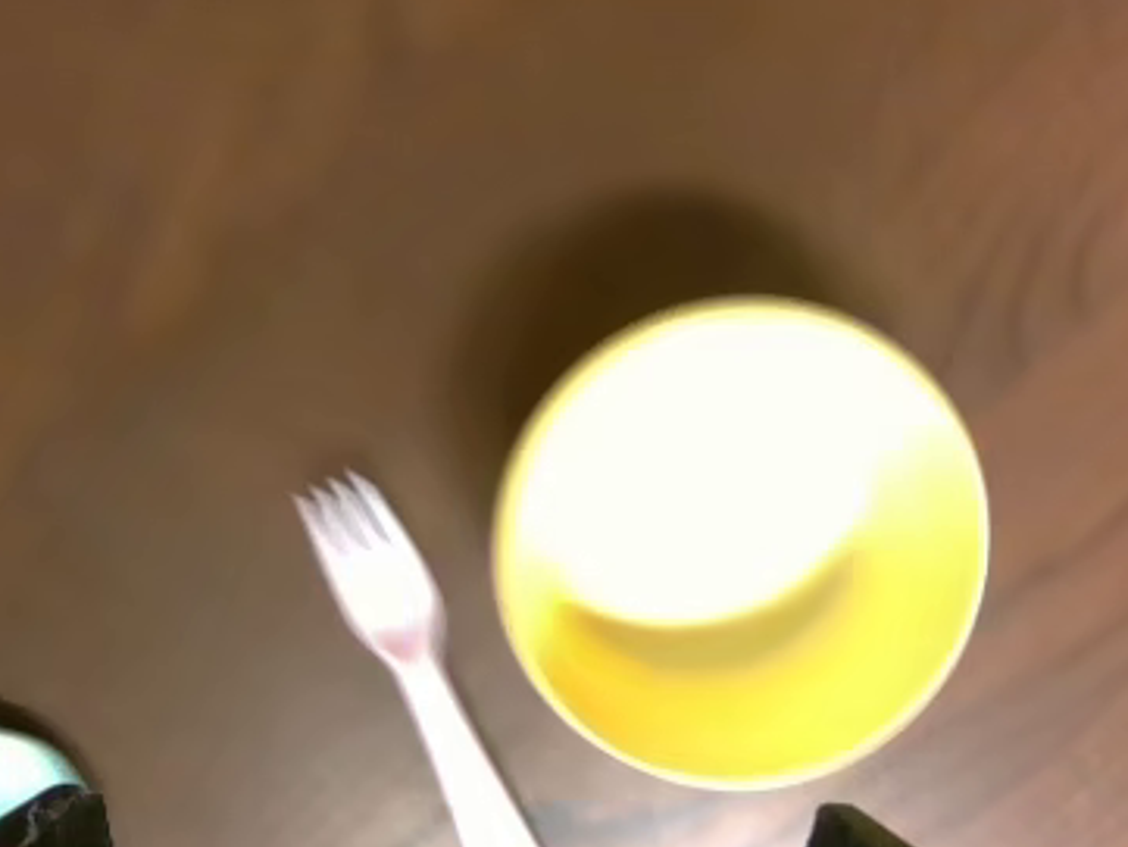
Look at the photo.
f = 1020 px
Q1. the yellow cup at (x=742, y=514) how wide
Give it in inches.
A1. ~4.7 inches.

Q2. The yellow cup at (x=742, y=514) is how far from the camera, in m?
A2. ~0.283 metres.

